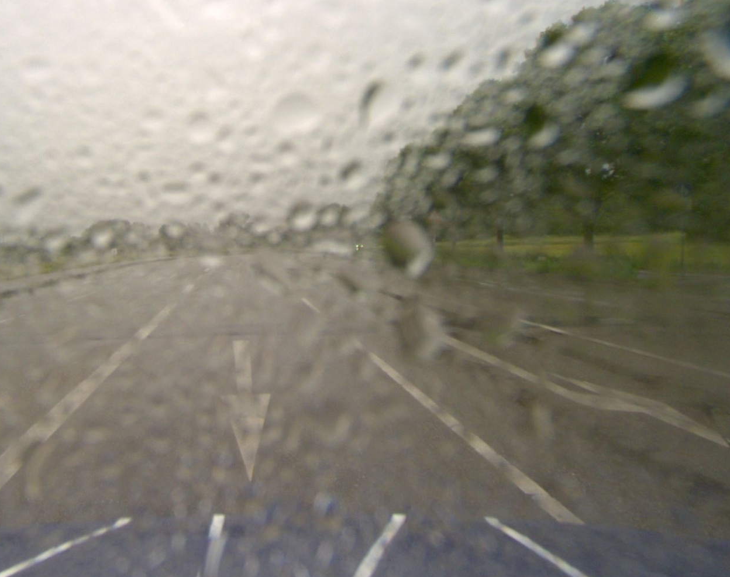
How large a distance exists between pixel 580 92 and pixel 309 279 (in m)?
14.3

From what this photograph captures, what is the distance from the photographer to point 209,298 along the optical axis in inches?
597

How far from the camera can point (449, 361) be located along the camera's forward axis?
7630mm

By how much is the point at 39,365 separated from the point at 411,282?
1495 cm

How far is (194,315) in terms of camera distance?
37.7 feet

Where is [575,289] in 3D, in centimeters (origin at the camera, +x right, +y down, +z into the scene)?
(688, -3, 2150)

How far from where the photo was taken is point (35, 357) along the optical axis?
24.2 ft

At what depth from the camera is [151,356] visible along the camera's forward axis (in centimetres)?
741

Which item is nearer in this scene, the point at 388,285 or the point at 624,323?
the point at 624,323

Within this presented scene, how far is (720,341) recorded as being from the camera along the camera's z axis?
31.6ft

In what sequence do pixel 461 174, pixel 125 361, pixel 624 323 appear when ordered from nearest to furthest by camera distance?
pixel 125 361, pixel 624 323, pixel 461 174

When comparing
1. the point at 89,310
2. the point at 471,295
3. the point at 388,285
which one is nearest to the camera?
the point at 89,310

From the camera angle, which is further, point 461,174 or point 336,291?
point 461,174

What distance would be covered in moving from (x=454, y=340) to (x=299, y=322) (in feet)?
10.4

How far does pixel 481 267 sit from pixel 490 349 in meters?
19.8

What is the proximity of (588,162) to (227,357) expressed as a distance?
22.2 meters

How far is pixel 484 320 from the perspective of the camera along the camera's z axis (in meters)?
11.2

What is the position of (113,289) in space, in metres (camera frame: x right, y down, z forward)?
(-9.54, 0.11, 18.58)

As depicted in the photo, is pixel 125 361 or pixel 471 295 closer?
pixel 125 361

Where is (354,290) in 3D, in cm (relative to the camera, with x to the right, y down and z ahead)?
(-51, 5, 1718)

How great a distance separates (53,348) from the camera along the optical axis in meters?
8.05

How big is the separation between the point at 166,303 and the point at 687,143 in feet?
62.6

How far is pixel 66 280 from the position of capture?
2286 centimetres
